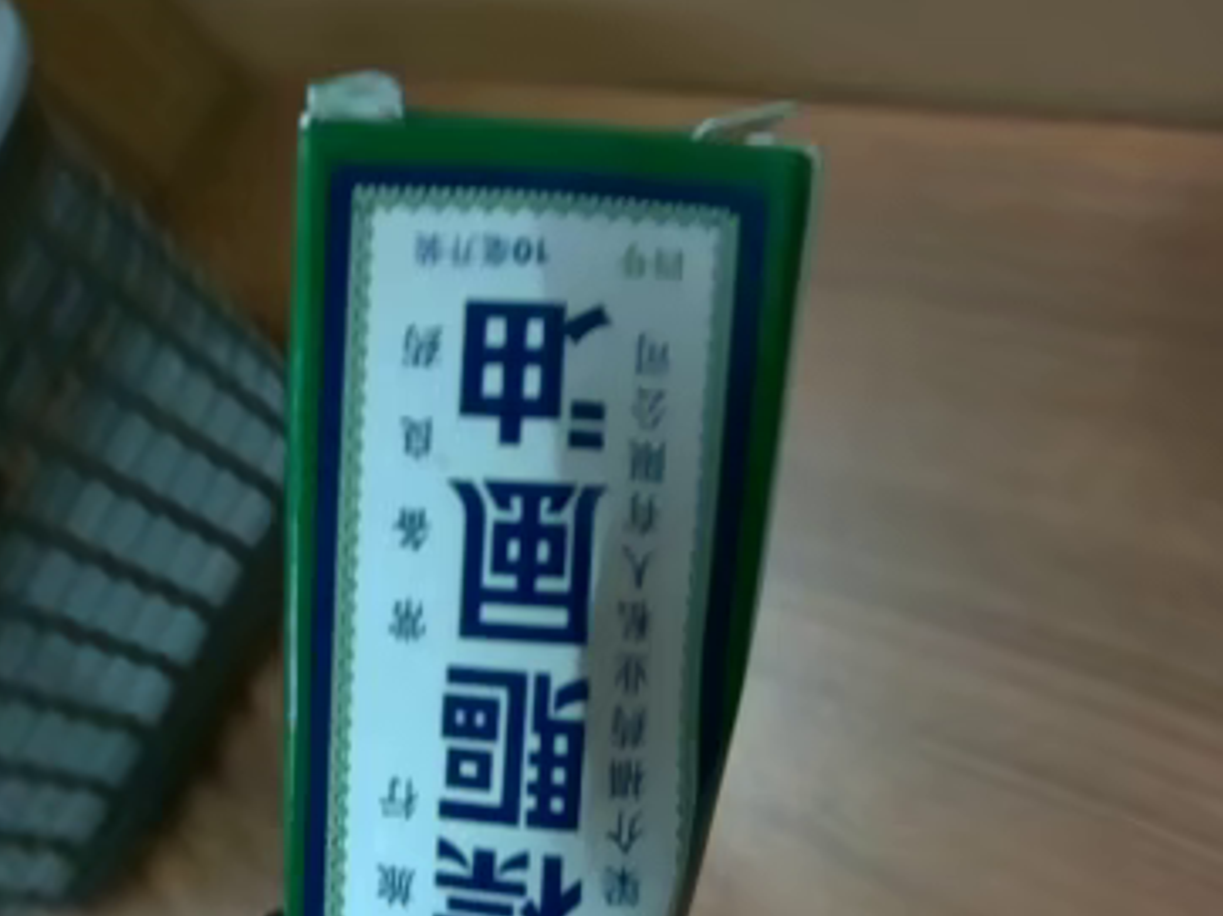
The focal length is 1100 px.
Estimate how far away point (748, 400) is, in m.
0.069
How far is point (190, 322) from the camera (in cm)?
51.3
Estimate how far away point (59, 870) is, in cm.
56.9
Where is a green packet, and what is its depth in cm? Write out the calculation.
Pixel: (548, 265)
Edges: (287, 615), (744, 658)
Apparent span = sqrt((744 - 287)^2 + (658 - 615)^2) = 459 px
Real span ≈ 3.0 cm
Depth = focal length * real span / apparent span = 1100 * 3.0 / 459 = 7.2 cm
